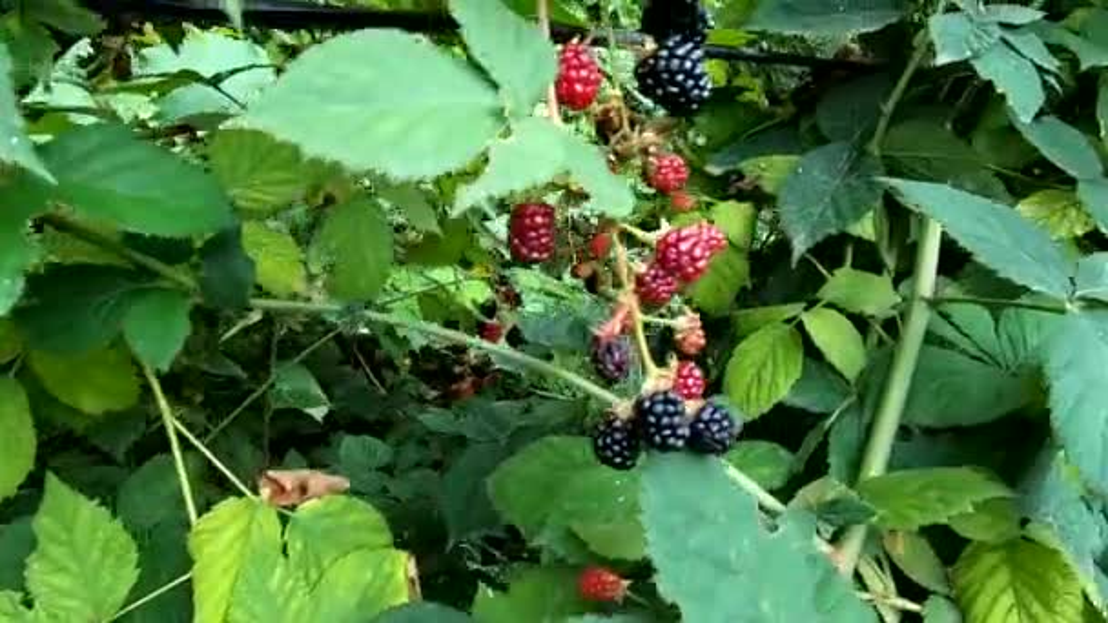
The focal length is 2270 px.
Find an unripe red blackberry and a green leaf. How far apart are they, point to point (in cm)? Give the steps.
Unripe red blackberry: pixel (576, 77), depth ≈ 66.0 cm
Green leaf: pixel (381, 106), depth ≈ 60.6 cm
Difference in the image plane ≈ 5.4 cm
Depth difference = 66.0 - 60.6 = 5.4 cm
Straight-line distance = √(difference in the image plane² + depth difference²) = √(5.4² + 5.4²) = 7.6 cm
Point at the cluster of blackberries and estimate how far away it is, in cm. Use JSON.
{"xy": [664, 430], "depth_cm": 66.1}
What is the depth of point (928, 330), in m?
0.884
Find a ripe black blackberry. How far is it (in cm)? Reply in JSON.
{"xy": [675, 75], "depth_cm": 67.7}
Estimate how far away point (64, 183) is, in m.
0.723
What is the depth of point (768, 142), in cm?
101.0
